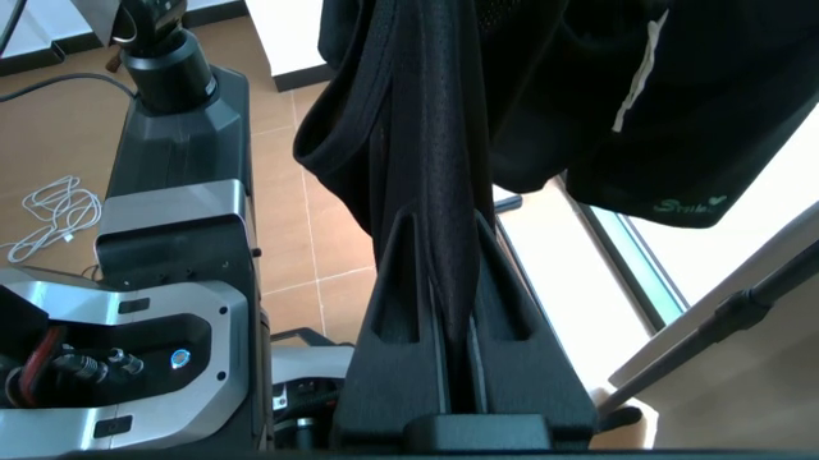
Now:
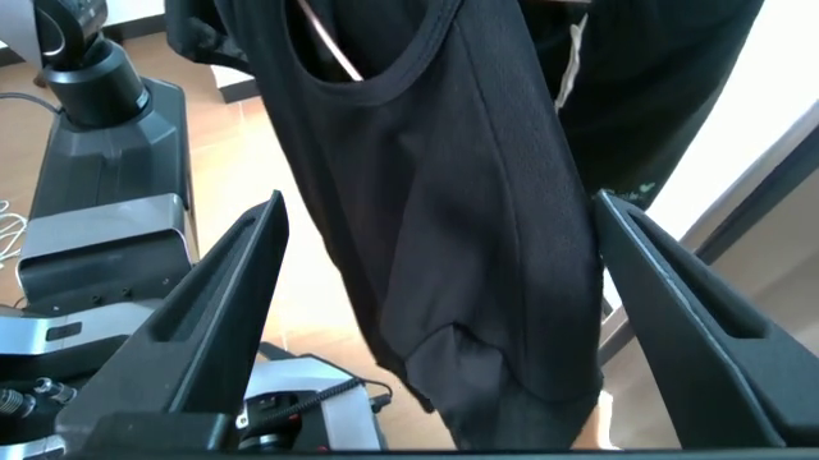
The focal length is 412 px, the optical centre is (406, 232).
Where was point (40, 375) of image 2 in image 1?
[113, 345]
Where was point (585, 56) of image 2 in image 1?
[661, 55]
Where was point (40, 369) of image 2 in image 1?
[113, 340]
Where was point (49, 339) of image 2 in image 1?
[121, 312]
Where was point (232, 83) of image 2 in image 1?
[286, 72]
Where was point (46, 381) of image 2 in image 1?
[119, 351]
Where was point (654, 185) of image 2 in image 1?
[726, 199]
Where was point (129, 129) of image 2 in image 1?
[198, 115]
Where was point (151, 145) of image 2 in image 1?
[217, 131]
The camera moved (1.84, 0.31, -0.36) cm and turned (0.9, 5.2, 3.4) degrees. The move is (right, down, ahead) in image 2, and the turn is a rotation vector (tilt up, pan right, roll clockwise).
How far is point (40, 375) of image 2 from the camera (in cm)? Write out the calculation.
Match in image 1: (113, 345)
Lens distortion: small
Without the rotation = (113, 345) rotated by (-0.9, -5.2, -3.4) degrees = (59, 380)
Disparity in x = 59 - 40 = 19 px
Pixels from centre = 59 - 406 = -347 px
Depth = (focal length · move right - pixels from centre · move ahead) / disparity = (412 · 1.84 - (-347) · (-0.36)) / 19 = (758.08 - 124.92) / 19 = 633.16 / 19 = 33.3 cm
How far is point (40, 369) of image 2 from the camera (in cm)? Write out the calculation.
Match in image 1: (113, 340)
Lens distortion: small
Without the rotation = (113, 340) rotated by (-0.9, -5.2, -3.4) degrees = (59, 375)
Disparity in x = 59 - 40 = 19 px
Pixels from centre = 59 - 406 = -347 px
Depth = (focal length · move right - pixels from centre · move ahead) / disparity = (412 · 1.84 - (-347) · (-0.36)) / 19 = (758.08 - 124.92) / 19 = 633.16 / 19 = 33.3 cm
